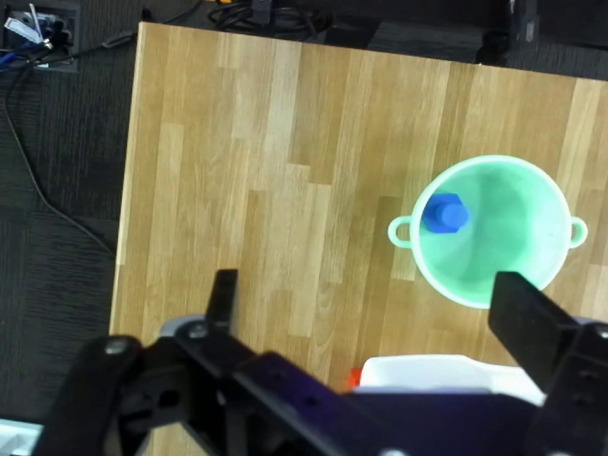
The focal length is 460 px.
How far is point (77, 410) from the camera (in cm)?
8.7
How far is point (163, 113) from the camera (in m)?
0.532
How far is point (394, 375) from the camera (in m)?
0.450
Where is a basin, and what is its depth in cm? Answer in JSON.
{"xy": [510, 234], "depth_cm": 52.1}
